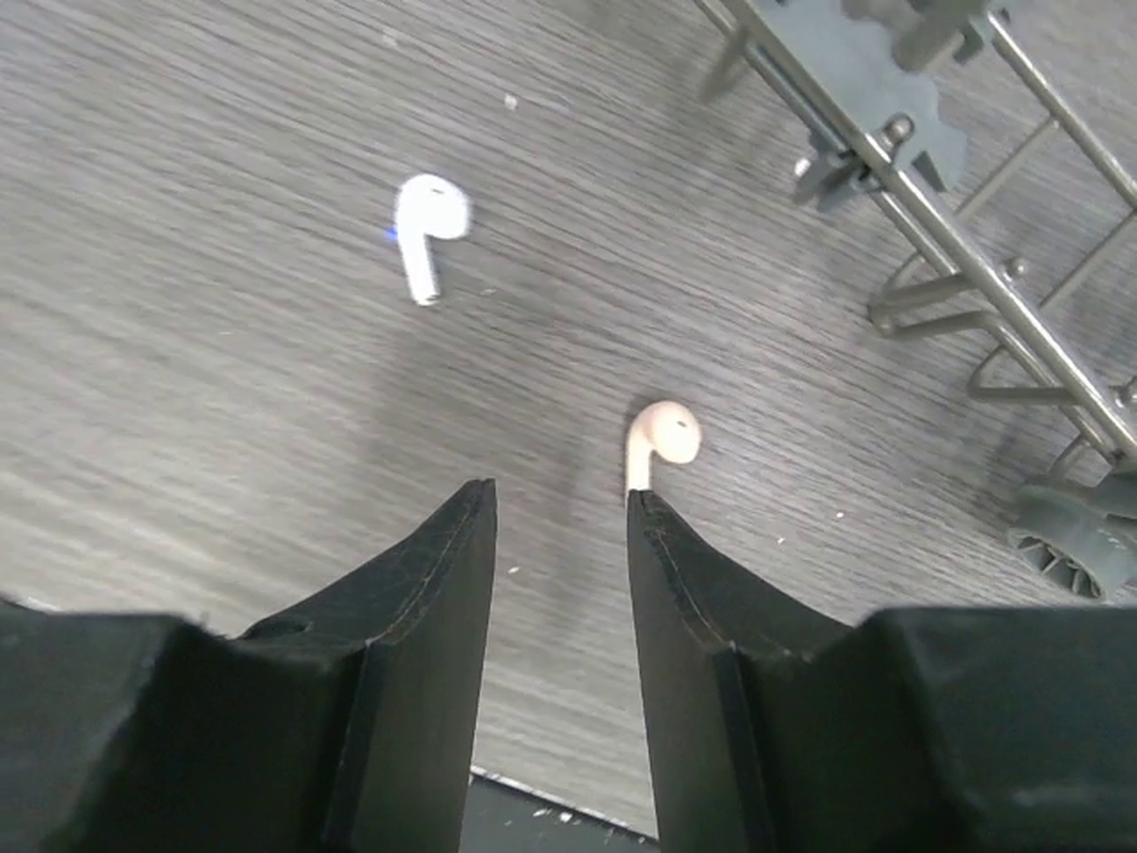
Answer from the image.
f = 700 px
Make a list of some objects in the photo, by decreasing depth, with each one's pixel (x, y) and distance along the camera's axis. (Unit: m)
- white wireless earbud: [668, 430], 0.178 m
- white wireless earbud: [427, 207], 0.171 m
- gray metal dish rack: [864, 91], 0.104 m

